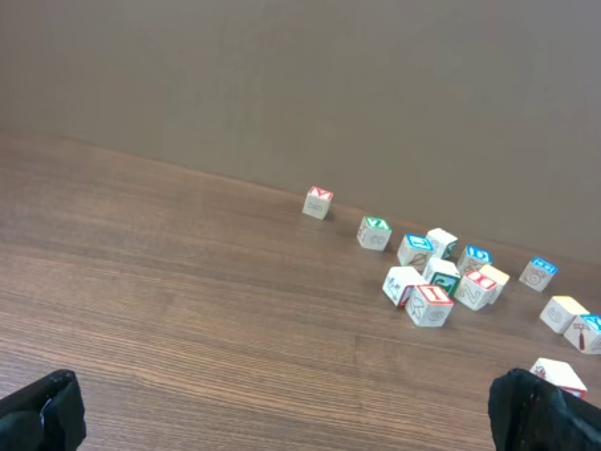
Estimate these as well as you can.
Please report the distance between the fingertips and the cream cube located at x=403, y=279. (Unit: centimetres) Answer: 36.3 cm
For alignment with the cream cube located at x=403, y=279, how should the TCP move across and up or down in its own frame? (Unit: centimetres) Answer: 11.1 cm right, 15.8 cm down
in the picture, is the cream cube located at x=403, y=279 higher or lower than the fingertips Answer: higher
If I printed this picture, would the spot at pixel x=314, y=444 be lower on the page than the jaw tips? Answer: yes
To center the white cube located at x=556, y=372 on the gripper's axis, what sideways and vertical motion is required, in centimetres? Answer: 22.3 cm right, 18.9 cm down
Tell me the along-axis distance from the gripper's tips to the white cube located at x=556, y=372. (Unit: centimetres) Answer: 20.8 cm
